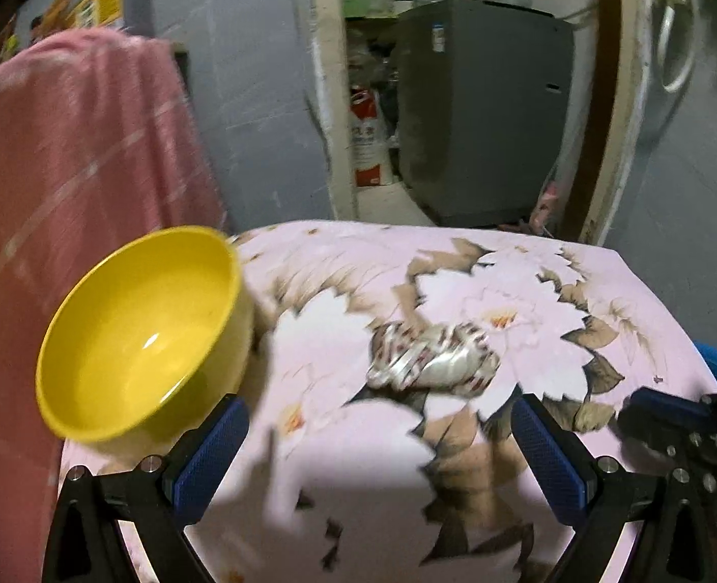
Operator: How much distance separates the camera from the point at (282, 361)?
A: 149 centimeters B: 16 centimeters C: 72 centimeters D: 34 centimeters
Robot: B: 16 centimeters
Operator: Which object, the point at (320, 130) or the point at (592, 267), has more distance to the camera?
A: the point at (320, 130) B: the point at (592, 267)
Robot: A: the point at (320, 130)
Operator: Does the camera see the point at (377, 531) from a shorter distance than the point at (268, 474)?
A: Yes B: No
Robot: A: Yes
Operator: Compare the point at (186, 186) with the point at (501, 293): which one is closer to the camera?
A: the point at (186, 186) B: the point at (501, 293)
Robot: B: the point at (501, 293)
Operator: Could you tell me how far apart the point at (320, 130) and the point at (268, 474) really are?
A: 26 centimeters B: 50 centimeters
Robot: B: 50 centimeters
